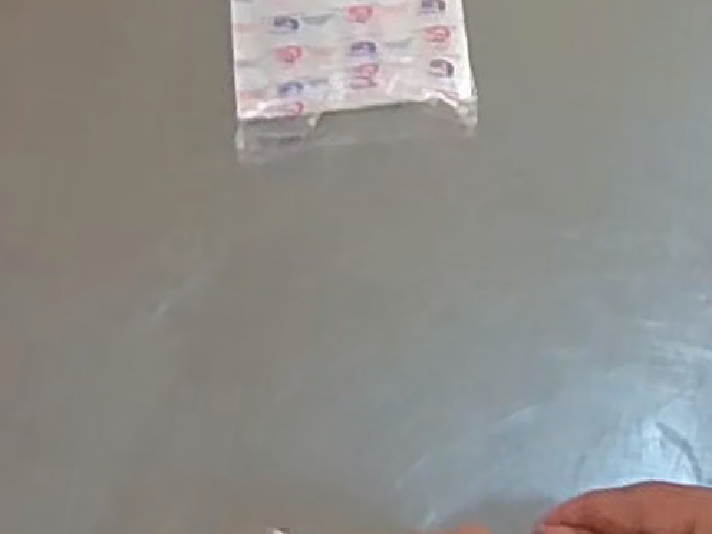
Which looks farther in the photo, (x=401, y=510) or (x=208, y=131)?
(x=208, y=131)

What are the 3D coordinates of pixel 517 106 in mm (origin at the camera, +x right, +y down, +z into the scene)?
(108, -107, 710)

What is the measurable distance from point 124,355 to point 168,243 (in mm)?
72

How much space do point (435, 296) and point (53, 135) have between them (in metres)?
0.267

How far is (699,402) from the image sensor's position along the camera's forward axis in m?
0.633

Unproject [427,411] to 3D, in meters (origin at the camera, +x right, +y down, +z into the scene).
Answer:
(0.043, 0.085, 0.653)

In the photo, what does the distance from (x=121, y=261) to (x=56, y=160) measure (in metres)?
0.082

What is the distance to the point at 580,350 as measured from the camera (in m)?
0.656

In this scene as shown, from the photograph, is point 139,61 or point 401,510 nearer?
point 401,510

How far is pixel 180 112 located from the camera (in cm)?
71.7

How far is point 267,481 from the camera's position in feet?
2.120

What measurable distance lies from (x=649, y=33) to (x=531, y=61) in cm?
9.0

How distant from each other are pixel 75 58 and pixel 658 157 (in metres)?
0.393

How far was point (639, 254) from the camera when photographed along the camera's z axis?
2.230 feet

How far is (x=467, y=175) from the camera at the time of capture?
693 millimetres

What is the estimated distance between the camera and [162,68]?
2.395ft

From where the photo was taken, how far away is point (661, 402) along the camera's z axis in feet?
2.087

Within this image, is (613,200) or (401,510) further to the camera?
(613,200)

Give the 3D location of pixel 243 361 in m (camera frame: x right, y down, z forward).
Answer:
(-0.066, 0.055, 0.672)

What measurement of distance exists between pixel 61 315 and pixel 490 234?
0.265 meters

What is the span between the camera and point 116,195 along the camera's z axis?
2.321ft
